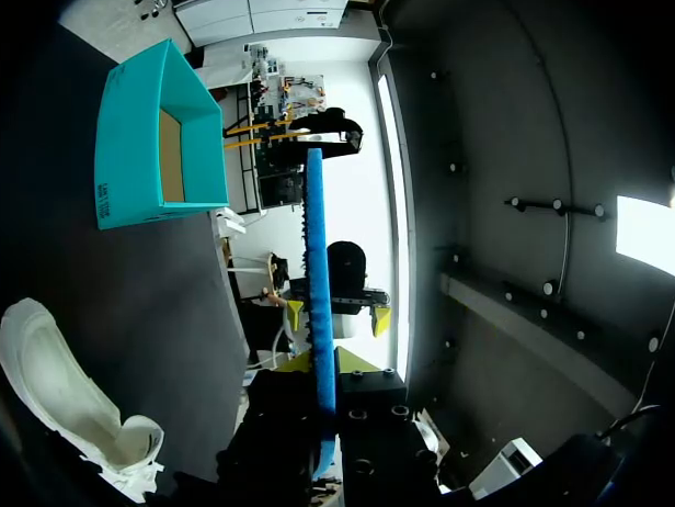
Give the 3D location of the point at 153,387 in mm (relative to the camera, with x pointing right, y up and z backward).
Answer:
(-329, -240, -263)

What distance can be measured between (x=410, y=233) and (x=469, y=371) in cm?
235.4

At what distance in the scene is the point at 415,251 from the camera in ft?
10.303

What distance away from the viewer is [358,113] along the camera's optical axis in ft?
9.690

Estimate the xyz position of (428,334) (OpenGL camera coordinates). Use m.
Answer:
(1.537, -1.337, -3.498)

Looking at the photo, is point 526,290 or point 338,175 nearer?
point 526,290

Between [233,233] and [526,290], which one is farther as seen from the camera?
[233,233]

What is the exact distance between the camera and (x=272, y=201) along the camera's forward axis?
8.391ft

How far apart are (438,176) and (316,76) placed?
7.644 feet

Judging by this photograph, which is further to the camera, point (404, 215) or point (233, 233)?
point (404, 215)

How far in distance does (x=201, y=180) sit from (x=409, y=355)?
374.9 centimetres

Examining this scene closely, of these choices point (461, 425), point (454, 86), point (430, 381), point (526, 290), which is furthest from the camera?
point (430, 381)

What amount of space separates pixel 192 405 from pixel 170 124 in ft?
2.315

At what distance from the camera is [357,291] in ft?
1.123

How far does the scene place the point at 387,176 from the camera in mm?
3223

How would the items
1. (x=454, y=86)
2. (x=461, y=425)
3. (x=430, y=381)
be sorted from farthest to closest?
(x=430, y=381) > (x=461, y=425) > (x=454, y=86)

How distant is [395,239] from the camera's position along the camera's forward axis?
3.391 m

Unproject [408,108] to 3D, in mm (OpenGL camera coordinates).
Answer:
(1009, 2058, -2706)

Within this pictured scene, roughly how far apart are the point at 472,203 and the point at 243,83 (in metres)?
3.553

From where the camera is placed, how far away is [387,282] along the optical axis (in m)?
3.533

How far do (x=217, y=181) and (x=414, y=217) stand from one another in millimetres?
2831

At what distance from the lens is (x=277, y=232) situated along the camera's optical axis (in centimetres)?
301.6

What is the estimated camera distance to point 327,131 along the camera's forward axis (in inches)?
81.07
